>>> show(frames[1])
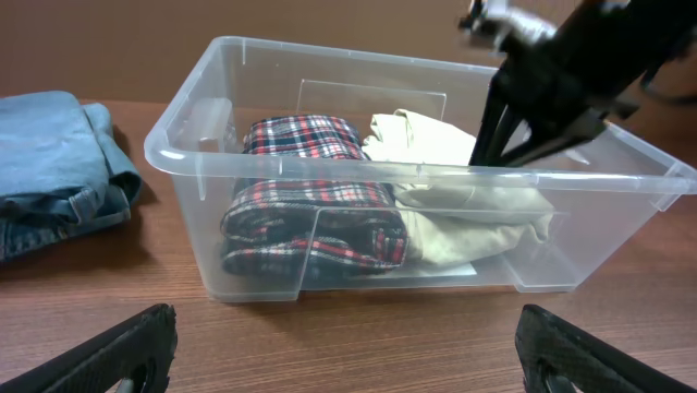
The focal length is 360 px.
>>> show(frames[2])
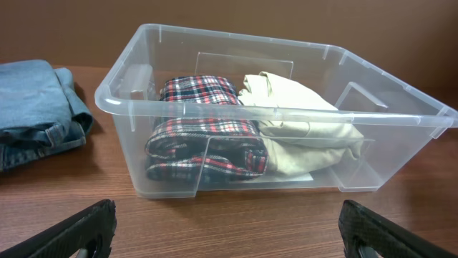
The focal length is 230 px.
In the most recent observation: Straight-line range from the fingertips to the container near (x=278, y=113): 5.0 inches.
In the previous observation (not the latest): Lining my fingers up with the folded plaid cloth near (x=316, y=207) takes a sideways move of 0.8 inches to the left.
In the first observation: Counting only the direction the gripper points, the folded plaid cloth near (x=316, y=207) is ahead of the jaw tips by 4.8 inches.
